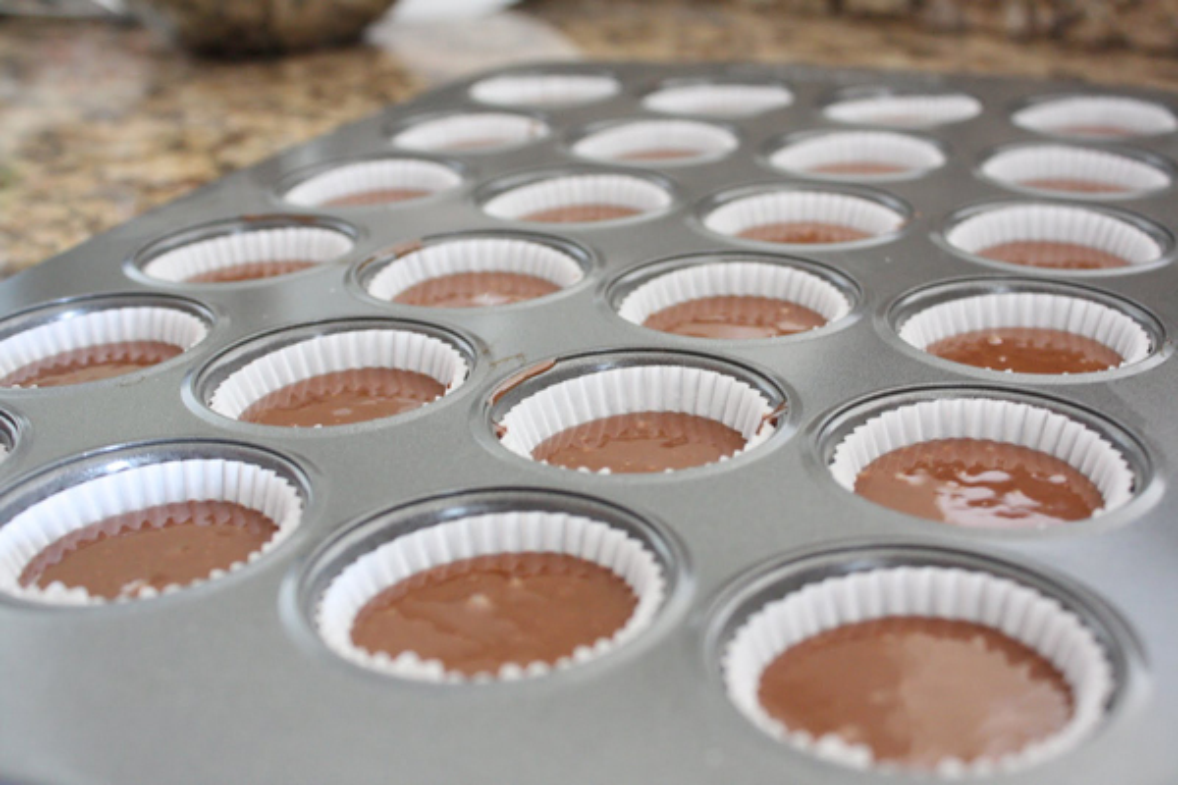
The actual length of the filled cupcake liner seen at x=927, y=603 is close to 44 mm.
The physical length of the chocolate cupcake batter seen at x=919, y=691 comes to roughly 34 mm.
